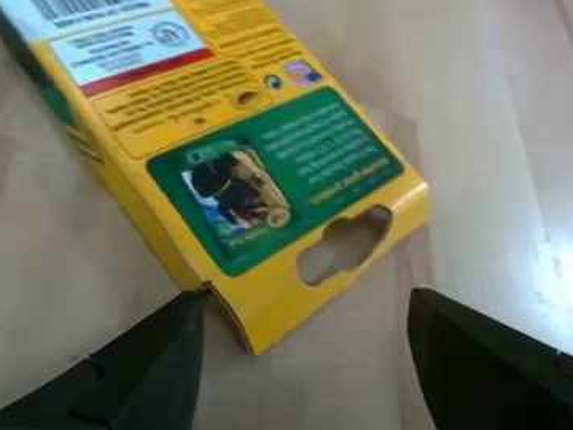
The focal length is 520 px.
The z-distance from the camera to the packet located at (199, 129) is 123 mm.
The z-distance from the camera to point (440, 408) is 92 mm.
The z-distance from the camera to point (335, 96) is 142 mm.
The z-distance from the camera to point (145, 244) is 117 mm.
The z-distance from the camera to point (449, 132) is 176 mm.
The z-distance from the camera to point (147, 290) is 111 mm.
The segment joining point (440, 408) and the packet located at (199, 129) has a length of 79 mm.
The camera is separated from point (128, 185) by 112 mm.
